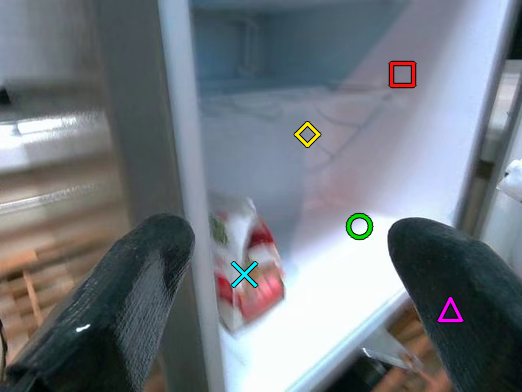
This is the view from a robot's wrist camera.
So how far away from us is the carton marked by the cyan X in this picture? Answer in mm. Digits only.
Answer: 301
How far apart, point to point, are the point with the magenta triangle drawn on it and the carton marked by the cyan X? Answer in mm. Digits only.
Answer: 239
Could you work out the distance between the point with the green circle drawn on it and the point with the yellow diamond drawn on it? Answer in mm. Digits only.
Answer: 156
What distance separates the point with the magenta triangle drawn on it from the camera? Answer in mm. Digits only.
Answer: 74
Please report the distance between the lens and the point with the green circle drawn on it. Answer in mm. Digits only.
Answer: 487
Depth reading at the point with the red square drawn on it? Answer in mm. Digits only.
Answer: 458
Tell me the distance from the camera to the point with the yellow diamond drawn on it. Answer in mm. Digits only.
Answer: 463
